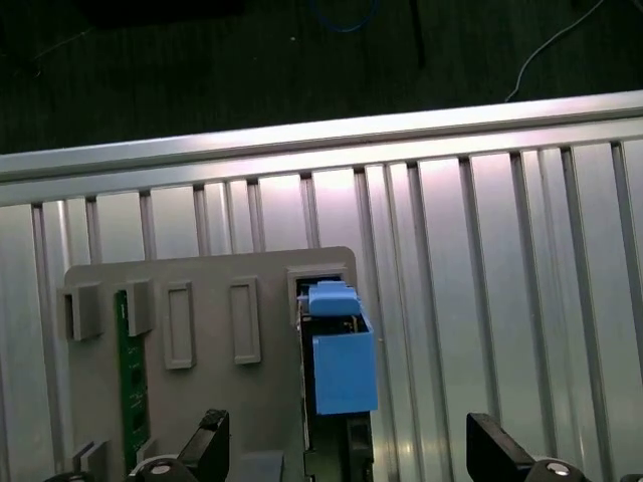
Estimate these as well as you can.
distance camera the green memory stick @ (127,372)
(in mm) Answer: 258 mm
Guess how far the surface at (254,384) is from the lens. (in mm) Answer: 280 mm
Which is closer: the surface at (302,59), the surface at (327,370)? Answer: the surface at (327,370)
